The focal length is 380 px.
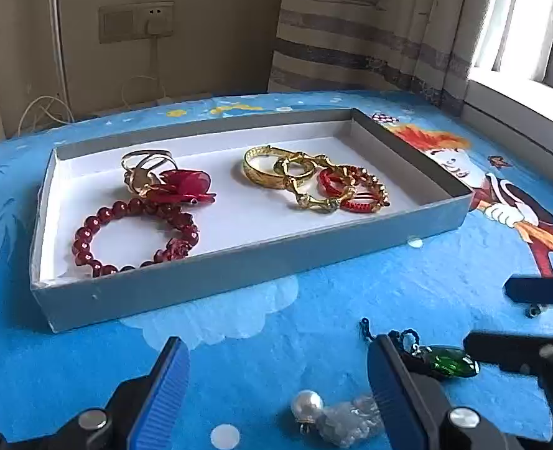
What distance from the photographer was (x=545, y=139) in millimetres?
391

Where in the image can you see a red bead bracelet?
[135,239]

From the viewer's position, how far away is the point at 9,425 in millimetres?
128

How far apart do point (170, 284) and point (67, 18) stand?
802 mm

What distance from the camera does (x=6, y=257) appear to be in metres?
0.213

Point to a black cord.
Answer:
[409, 341]

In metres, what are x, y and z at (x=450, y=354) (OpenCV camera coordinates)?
(0.090, 0.066, 0.177)

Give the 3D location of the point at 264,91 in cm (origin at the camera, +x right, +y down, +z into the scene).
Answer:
(-3.4, -36.0, 99.5)

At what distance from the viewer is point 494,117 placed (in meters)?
0.462

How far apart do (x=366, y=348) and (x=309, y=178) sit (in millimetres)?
154

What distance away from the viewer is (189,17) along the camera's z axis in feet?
2.617

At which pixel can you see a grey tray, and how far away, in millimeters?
(219, 271), 194 millimeters

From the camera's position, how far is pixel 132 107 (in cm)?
84.5

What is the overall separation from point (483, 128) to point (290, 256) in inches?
16.77

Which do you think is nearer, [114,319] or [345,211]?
[114,319]

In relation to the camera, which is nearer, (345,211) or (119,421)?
(119,421)

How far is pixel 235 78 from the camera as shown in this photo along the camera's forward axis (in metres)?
0.940

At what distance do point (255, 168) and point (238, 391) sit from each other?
0.655 feet

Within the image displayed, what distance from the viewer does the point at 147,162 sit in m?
0.309

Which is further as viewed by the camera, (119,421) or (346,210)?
(346,210)
